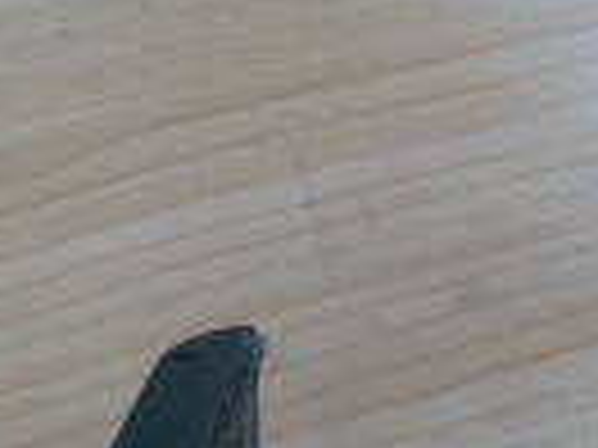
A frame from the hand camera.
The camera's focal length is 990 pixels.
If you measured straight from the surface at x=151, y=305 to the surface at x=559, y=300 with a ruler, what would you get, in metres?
Roughly 0.068m

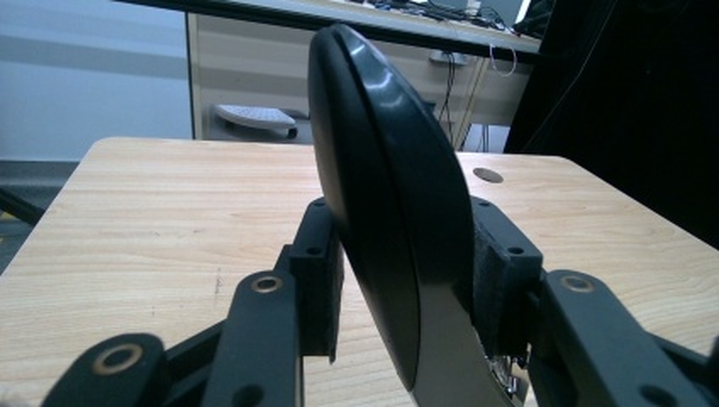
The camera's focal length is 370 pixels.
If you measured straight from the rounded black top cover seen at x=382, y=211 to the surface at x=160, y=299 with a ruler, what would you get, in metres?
Roughly 0.273m

